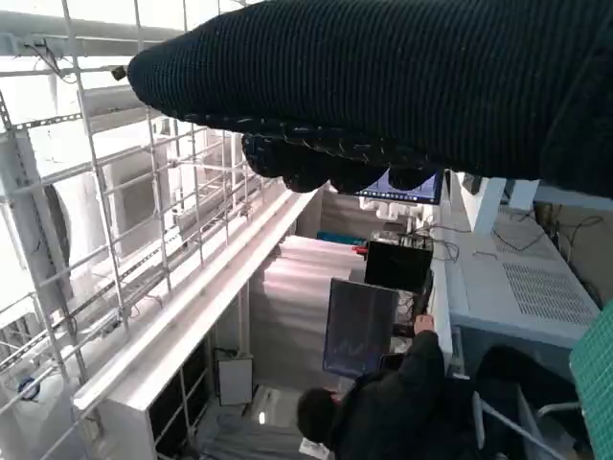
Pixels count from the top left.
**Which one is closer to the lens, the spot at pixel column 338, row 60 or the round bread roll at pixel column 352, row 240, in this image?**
no round bread roll in view

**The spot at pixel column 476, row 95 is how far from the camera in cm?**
5.6

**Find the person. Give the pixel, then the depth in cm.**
column 383, row 403, 115.9 centimetres

